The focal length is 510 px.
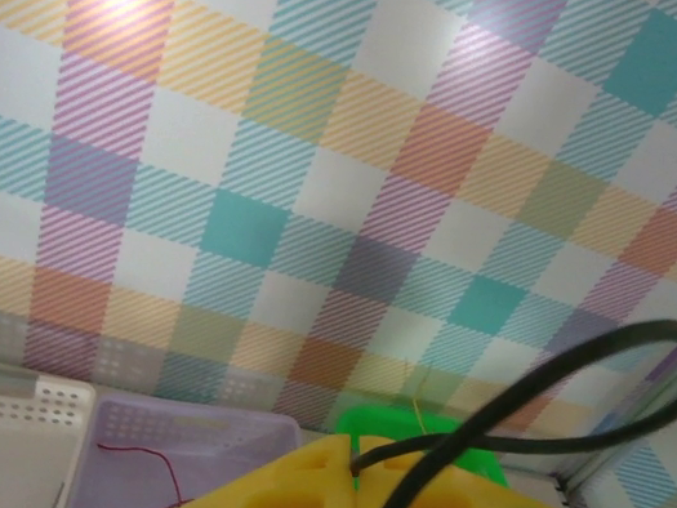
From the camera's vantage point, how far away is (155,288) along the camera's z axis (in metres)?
0.647

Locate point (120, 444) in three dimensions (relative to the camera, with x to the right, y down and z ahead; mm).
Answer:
(-275, 240, 633)

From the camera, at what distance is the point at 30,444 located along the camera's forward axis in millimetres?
595

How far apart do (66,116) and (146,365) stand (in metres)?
0.351

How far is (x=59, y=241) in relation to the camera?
60.2cm

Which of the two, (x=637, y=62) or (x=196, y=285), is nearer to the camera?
(x=637, y=62)

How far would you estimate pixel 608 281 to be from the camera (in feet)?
2.298

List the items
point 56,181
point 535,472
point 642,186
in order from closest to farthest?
point 56,181 < point 642,186 < point 535,472

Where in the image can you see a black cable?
[644,333]

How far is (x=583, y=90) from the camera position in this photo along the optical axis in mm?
552

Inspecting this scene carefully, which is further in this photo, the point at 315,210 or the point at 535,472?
the point at 535,472

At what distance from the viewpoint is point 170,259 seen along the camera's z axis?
0.626m

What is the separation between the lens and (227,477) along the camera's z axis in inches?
25.98

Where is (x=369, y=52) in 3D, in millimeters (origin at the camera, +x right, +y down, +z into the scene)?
(31, -203, 516)

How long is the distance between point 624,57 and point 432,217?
26.6 cm

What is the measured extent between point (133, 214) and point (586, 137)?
1.741ft

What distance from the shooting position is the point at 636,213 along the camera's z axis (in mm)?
642

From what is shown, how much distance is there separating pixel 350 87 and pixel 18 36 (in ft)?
1.037
